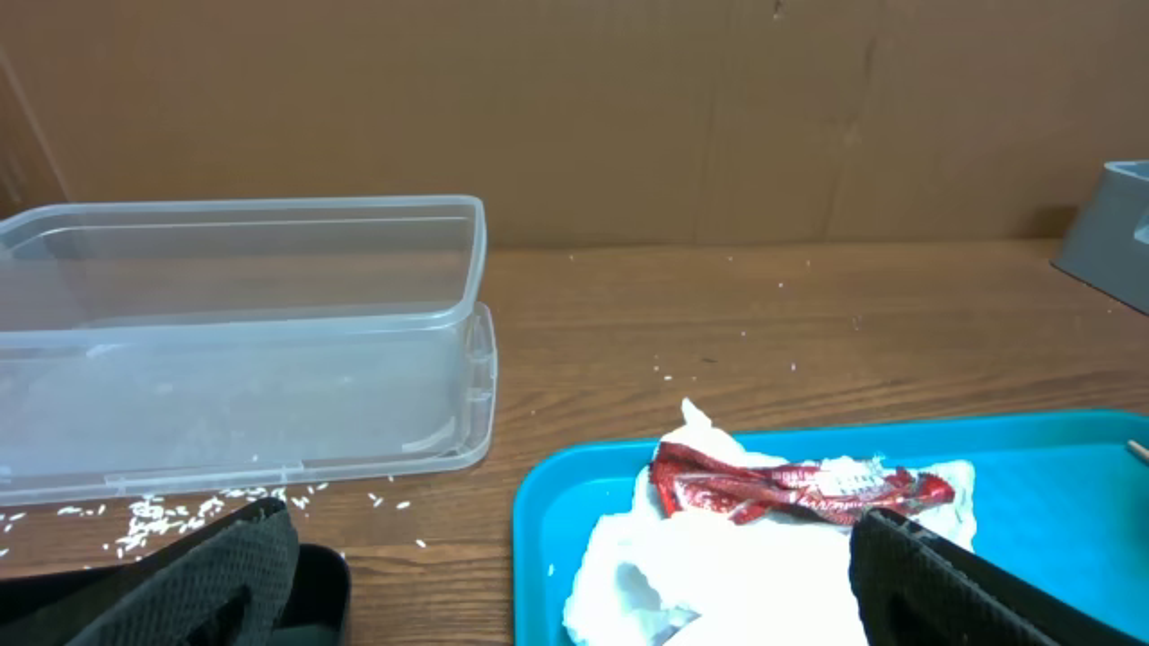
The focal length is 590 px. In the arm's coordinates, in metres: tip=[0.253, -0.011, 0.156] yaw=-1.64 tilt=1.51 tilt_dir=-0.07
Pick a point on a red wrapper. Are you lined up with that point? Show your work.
Red wrapper: at (701, 483)
Going straight down, the gripper lands: below the picture
Gap right in the picture ≈ 0.067 m
Gap up in the picture ≈ 0.151 m
Picture right, in the arm's axes = (cos(yaw), sin(yaw)) = (cos(-1.64), sin(-1.64)) = (-0.069, -0.998)
Picture up, in the arm's axes = (-sin(yaw), cos(yaw)) = (0.998, -0.069)
Move = gap right * picture right + gap up * picture up = 0.067 * (-0.069, -0.998) + 0.151 * (0.998, -0.069) = (0.146, -0.077) m
Target = tip + move = (0.253, -0.011) + (0.146, -0.077) = (0.399, -0.088) m
Length of the move = sqrt(0.146^2 + (-0.077)^2) = 0.165 m
Lined up (within 0.02 m)? 0.165 >= 0.02, so no
